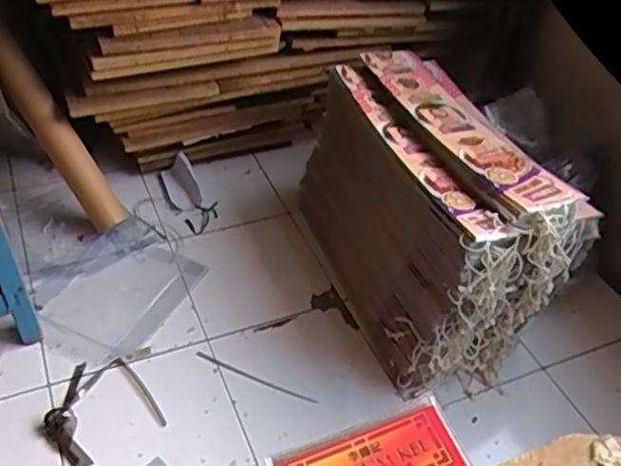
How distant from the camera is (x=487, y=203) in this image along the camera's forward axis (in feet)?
3.952

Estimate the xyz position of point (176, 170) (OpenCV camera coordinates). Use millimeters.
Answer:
(-406, -188, 1984)

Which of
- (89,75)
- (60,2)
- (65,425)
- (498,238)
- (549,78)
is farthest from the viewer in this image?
(549,78)

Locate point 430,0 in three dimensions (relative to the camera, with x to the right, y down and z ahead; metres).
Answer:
(0.329, -0.636, 1.799)

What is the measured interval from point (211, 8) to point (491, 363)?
3.421 ft

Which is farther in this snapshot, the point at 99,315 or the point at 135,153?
the point at 135,153

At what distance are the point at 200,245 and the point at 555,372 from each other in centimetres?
92.5

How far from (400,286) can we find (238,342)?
1.257 feet

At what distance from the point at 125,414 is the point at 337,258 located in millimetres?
637

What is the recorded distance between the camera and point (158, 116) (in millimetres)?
1771

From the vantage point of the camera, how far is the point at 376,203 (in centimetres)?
149.3

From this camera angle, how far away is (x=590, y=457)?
17.72 inches

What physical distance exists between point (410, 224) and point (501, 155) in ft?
0.744

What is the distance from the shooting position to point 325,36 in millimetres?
1787

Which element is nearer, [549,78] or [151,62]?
[151,62]

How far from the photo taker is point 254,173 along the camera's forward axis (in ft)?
6.459

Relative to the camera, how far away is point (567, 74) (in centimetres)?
173.9

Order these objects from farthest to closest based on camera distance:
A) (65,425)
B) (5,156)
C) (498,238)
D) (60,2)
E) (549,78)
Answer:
1. (5,156)
2. (549,78)
3. (60,2)
4. (65,425)
5. (498,238)

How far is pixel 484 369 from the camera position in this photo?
1385 mm

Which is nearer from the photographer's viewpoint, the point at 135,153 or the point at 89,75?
the point at 89,75

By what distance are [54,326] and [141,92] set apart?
620 millimetres

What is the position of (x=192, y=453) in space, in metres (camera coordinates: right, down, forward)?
(-0.223, 0.415, 1.239)

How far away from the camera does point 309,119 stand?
2080 mm
